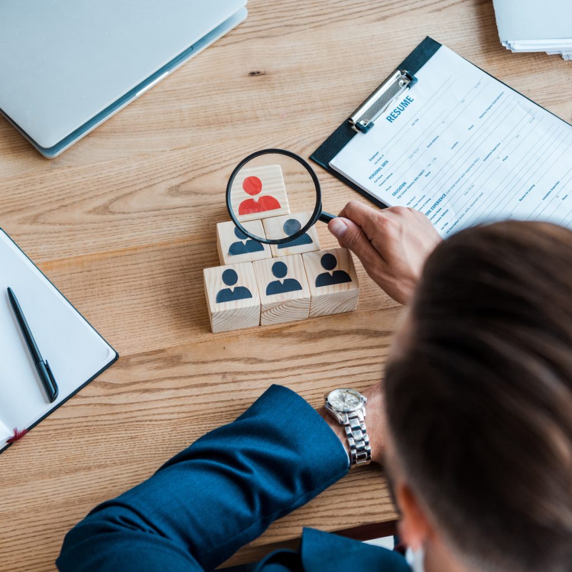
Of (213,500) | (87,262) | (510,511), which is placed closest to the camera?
(510,511)

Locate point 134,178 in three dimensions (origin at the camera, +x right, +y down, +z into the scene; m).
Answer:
(-0.26, -0.19, 0.99)

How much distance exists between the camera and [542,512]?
1.33ft

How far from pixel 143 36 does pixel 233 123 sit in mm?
217

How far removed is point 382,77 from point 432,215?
11.5 inches

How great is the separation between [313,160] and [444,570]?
681 mm

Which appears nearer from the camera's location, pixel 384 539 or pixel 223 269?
pixel 223 269

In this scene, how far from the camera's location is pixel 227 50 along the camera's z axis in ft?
3.53

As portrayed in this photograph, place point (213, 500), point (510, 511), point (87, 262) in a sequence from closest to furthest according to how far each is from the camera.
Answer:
1. point (510, 511)
2. point (213, 500)
3. point (87, 262)

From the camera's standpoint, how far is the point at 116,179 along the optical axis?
38.8 inches

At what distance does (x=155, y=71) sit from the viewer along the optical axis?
1019 mm

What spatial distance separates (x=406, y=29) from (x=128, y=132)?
1.86ft

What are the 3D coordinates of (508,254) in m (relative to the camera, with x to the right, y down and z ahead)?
(0.18, -0.03, 0.46)

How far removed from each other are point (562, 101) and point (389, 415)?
0.84m

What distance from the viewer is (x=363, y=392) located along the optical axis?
875mm

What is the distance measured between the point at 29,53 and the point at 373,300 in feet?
2.36

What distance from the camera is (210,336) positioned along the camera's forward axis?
0.91 meters

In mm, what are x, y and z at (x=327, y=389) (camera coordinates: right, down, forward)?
(65, 160, 889)

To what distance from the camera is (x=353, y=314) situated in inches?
36.7

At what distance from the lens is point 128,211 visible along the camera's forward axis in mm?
968

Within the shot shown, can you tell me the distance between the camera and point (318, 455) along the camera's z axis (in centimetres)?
80

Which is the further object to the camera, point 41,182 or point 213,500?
point 41,182
